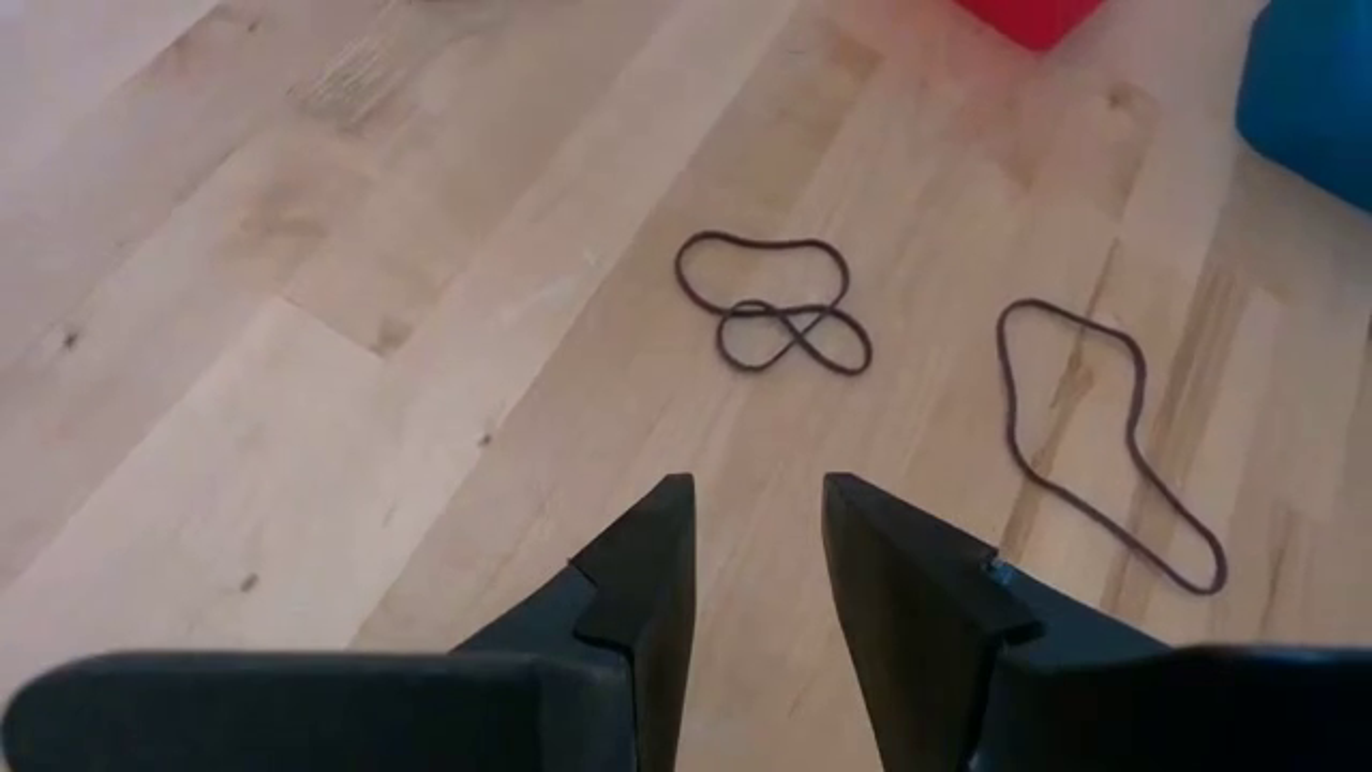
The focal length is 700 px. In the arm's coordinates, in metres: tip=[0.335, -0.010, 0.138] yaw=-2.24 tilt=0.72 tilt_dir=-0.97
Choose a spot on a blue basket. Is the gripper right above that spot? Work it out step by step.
Blue basket: at (1308, 76)
Going straight down, the gripper lands at: (620, 579)
Error right in the picture ~ 0.321 m
Error up in the picture ~ 0.237 m
Picture right, in the arm's axes = (cos(yaw), sin(yaw)) = (cos(-2.24), sin(-2.24)) = (-0.620, -0.784)
Picture up, in the arm's axes = (-sin(yaw), cos(yaw)) = (0.784, -0.620)
Move = error right * picture right + error up * picture up = 0.321 * (-0.620, -0.784) + 0.237 * (0.784, -0.620) = (-0.013, -0.399) m
New position = tip + move = (0.335, -0.010) + (-0.013, -0.399) = (0.322, -0.409) m
Length of the move = sqrt((-0.013)**2 + (-0.399)**2) = 0.399 m
Lined up (within 0.02 m)? 0.399 >= 0.02, so no
